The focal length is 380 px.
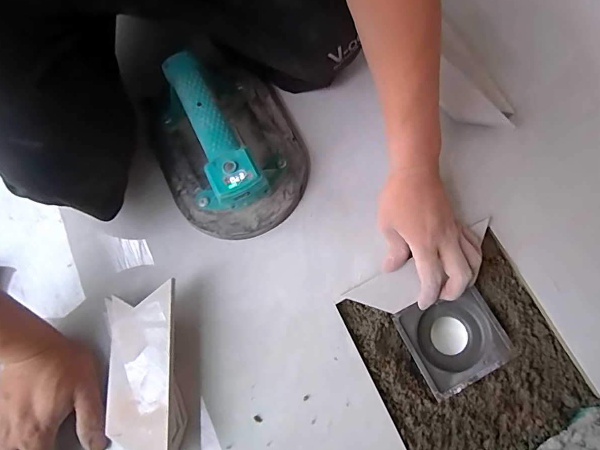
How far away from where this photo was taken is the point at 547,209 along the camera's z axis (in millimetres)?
412

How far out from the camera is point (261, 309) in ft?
1.387

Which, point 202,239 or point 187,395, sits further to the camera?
point 202,239

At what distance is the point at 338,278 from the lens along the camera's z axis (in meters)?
0.417

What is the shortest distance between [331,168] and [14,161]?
1.024 feet

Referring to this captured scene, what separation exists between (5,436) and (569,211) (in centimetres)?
62.5

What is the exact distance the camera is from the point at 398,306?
0.402m

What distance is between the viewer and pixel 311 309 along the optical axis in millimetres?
414

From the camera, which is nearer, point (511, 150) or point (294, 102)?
point (511, 150)

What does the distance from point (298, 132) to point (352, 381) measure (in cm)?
29.8

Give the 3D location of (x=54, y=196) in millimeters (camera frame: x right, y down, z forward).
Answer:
(-242, -28, 404)

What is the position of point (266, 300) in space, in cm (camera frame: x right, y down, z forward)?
(-3.5, 8.4, 42.5)

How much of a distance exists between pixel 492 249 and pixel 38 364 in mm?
479

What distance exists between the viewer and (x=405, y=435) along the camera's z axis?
0.368 m

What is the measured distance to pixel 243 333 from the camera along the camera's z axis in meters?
0.418

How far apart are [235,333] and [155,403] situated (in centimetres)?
9.5

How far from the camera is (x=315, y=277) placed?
16.68 inches

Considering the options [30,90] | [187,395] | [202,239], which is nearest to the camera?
[30,90]

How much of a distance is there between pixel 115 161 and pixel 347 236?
26.5 centimetres

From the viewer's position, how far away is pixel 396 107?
0.353 m

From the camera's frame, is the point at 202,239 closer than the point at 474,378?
No

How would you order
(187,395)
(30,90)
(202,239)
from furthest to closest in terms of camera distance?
(202,239), (187,395), (30,90)

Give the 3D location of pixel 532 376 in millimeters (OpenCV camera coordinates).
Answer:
(239, 156, 365)
